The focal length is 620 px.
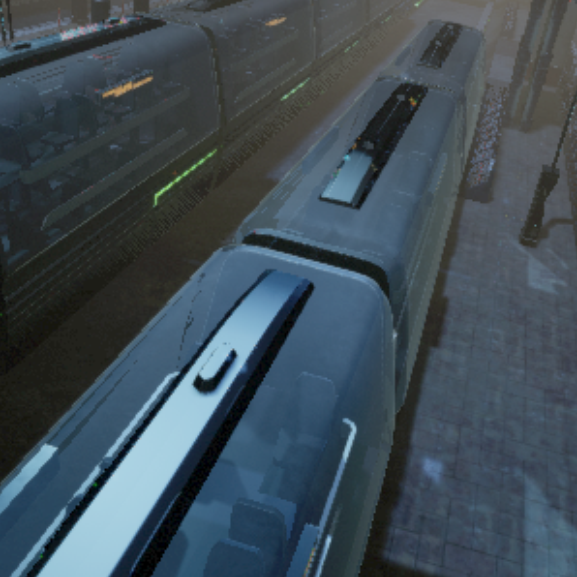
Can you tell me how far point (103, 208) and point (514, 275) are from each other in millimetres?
10476

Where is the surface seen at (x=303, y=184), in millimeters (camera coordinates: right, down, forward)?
(621, -3786, 22117)

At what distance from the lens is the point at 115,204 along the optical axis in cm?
1370

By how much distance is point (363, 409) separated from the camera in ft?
27.6

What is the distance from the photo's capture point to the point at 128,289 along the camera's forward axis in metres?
16.6

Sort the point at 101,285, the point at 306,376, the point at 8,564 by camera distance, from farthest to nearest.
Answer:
the point at 101,285
the point at 8,564
the point at 306,376

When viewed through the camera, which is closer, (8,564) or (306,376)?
(306,376)

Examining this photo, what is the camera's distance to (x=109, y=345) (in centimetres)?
1490

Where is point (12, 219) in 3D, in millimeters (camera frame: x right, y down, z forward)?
(-4891, -1367, 12357)

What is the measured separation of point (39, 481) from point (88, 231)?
27.5ft

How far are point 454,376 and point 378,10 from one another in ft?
98.0

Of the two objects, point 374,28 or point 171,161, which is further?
point 374,28

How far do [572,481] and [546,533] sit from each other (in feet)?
4.36

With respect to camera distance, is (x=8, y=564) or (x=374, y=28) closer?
(x=8, y=564)

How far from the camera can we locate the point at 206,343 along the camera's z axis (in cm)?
568

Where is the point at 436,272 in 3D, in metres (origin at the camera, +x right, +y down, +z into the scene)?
(4.10, -0.49, 16.58)

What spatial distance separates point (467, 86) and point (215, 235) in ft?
34.7

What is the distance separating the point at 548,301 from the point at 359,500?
990cm

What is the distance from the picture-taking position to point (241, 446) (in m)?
7.43

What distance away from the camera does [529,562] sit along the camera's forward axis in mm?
9891

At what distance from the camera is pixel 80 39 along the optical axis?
12727mm

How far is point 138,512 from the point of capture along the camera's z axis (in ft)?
14.3

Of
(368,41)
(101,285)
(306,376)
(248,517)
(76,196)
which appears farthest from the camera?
(368,41)
